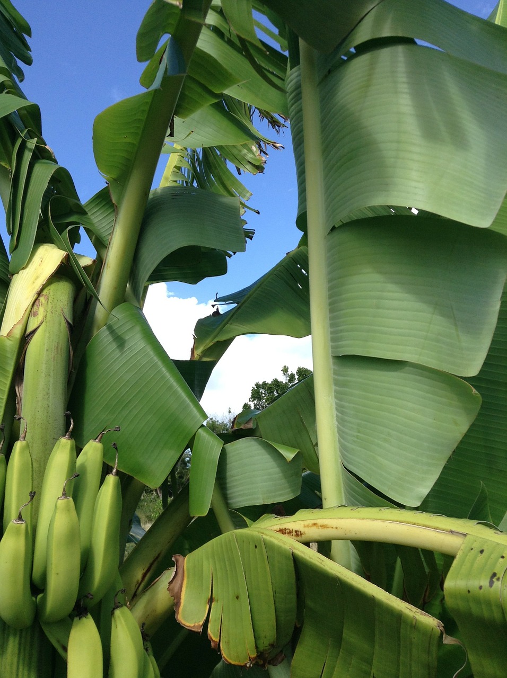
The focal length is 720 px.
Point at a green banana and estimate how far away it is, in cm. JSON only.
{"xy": [50, 498], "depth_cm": 74.2}
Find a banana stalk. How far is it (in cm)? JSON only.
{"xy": [47, 373], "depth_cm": 85.9}
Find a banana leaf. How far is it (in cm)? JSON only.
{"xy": [134, 398], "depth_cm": 86.3}
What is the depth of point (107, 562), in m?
0.735
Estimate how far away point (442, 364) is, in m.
0.781
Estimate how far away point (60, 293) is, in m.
0.911
